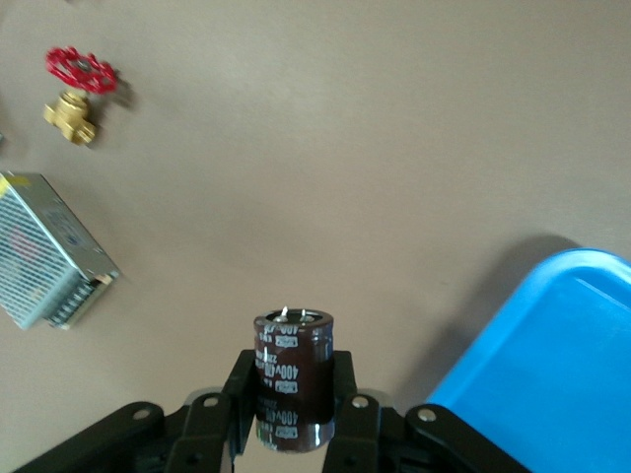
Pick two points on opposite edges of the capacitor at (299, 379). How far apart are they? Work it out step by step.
True size ≈ 2.6 cm
Endpoints: (259, 380), (331, 379)
Size in the image = √((331 - 259)² + (380 - 379)²) = 72 px
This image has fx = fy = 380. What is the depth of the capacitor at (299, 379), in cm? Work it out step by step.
Depth = focal length · true size / size in the image = 380 · 2.6 / 72 = 13.7 cm
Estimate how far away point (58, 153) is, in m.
0.369
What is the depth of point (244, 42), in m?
0.309
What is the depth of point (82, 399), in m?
0.409
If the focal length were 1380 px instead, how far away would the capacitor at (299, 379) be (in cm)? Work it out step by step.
Depth = focal length · true size / size in the image = 1380 · 2.6 / 72 = 49.8 cm
